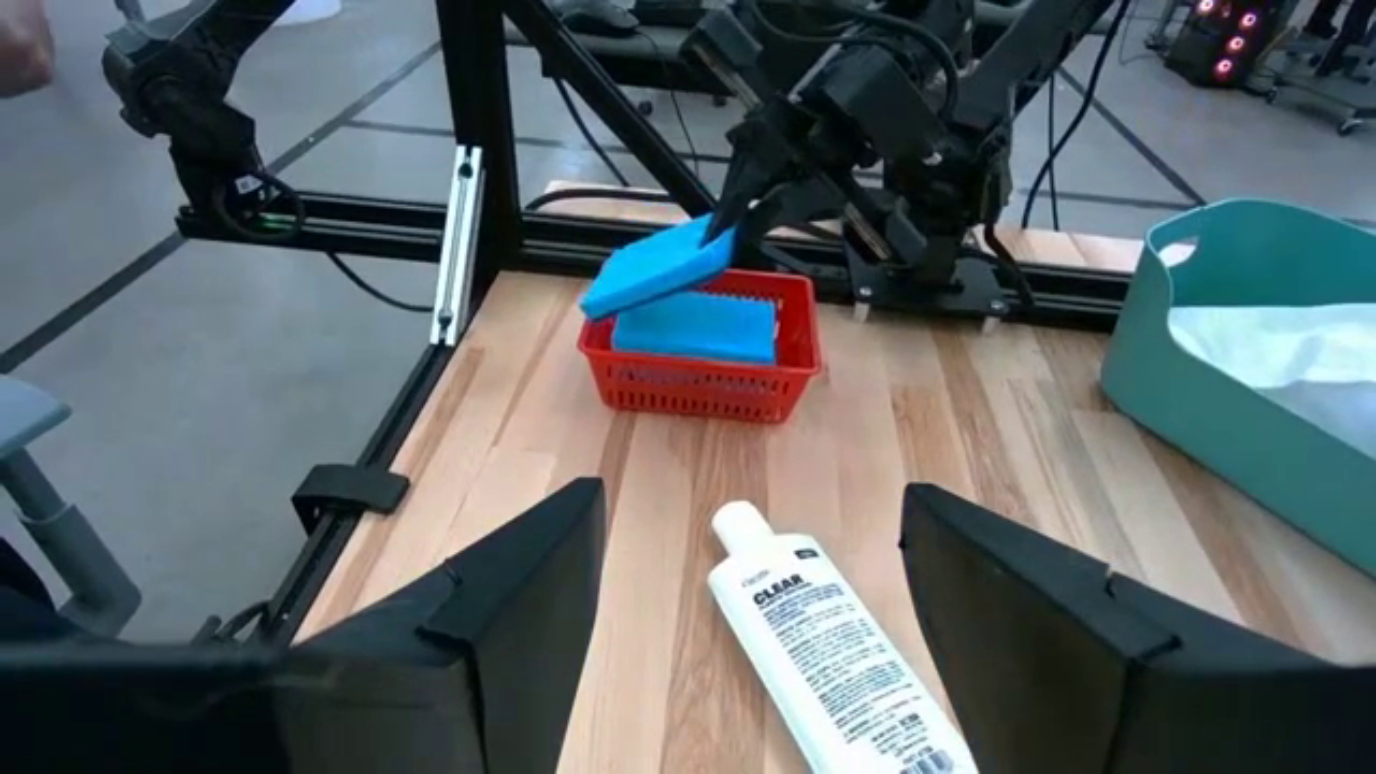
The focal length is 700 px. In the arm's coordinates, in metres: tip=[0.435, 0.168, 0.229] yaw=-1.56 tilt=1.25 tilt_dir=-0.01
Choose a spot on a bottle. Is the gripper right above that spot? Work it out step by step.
Bottle: at (863, 712)
Going straight down, the gripper lands: below the image
Offset right in the image ≈ 0.073 m
Offset up in the image ≈ 0.072 m
Image right, in the arm's axes = (cos(yaw), sin(yaw)) = (cos(-1.56), sin(-1.56)) = (0.011, -1.000)
Image up, in the arm's axes = (-sin(yaw), cos(yaw)) = (1.000, 0.011)
Move = offset right * image right + offset up * image up = 0.073 * (0.011, -1.000) + 0.072 * (1.000, 0.011) = (0.073, -0.072) m
Goal = tip + move = (0.435, 0.168) + (0.073, -0.072) = (0.508, 0.096) m
Distance to move = sqrt(0.073^2 + (-0.072)^2) = 0.103 m
Lined up (within 0.02 m)? 0.103 >= 0.02, so no
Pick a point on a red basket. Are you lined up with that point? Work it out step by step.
Red basket: at (648, 383)
Going straight down, the gripper lands: below the image
Offset right in the image ≈ -0.028 m
Offset up in the image ≈ 0.285 m
Image right, in the arm's axes = (cos(yaw), sin(yaw)) = (cos(-1.56), sin(-1.56)) = (0.011, -1.000)
Image up, in the arm's axes = (-sin(yaw), cos(yaw)) = (1.000, 0.011)
Move = offset right * image right + offset up * image up = -0.028 * (0.011, -1.000) + 0.285 * (1.000, 0.011) = (0.285, 0.031) m
Goal = tip + move = (0.435, 0.168) + (0.285, 0.031) = (0.720, 0.199) m
Distance to move = sqrt(0.285^2 + 0.031^2) = 0.287 m
Lined up (within 0.02 m)? 0.287 >= 0.02, so no
